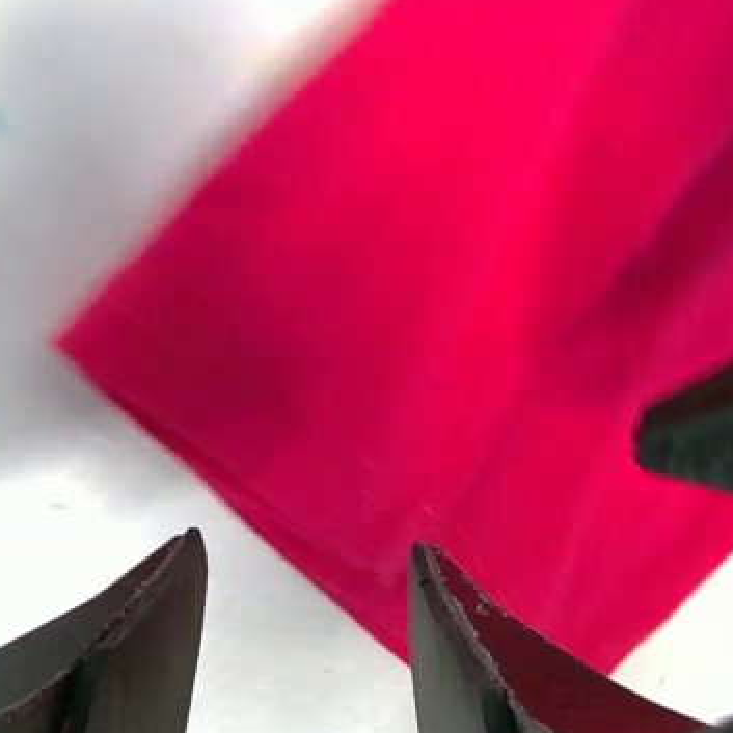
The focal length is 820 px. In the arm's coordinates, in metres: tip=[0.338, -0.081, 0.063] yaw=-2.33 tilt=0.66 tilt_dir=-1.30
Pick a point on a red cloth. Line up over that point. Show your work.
Red cloth: pixel (569, 181)
Spot straight below the gripper: (235, 471)
Offset right in the image ≈ 0.086 m
Offset up in the image ≈ 0.066 m
Image right, in the arm's axes = (cos(yaw), sin(yaw)) = (cos(-2.33), sin(-2.33)) = (-0.688, -0.725)
Image up, in the arm's axes = (-sin(yaw), cos(yaw)) = (0.725, -0.688)
Move = offset right · image right + offset up · image up = 0.086 · (-0.688, -0.725) + 0.066 · (0.725, -0.688) = (-0.011, -0.108) m
Target = tip + move = (0.338, -0.081) + (-0.011, -0.108) = (0.327, -0.189) m
Length of the move = √((-0.011)² + (-0.108)²) = 0.109 m
Lined up before the move (within 0.02 m)? 0.109 ≥ 0.02, so no
